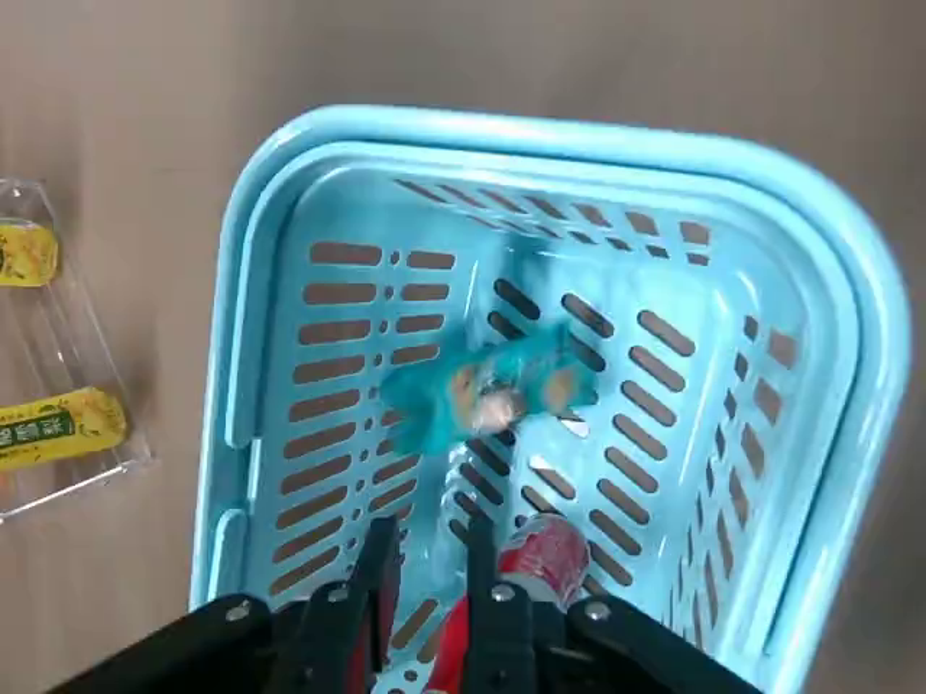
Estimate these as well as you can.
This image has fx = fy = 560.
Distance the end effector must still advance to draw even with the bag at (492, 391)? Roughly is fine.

Approximately 0.18 meters

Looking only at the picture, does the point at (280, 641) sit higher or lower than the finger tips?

Lower

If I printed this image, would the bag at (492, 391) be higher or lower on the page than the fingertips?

Higher

